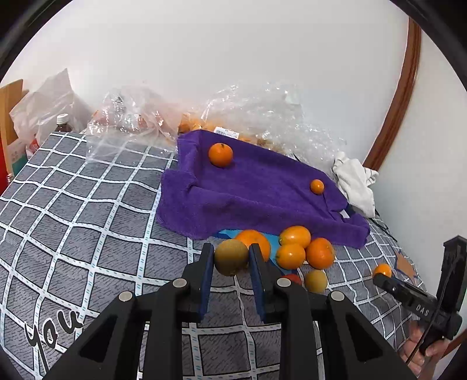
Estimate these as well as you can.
If the yellow fruit near (315, 279) and the tiny orange fruit near (221, 153) were both pushed rightward across the camera's view, which of the tiny orange fruit near (221, 153) or the yellow fruit near (315, 279) would be in the lead? the yellow fruit
Towing the yellow fruit near (315, 279) and the tiny orange fruit near (221, 153) away from the lens together, is the tiny orange fruit near (221, 153) the trailing one? no
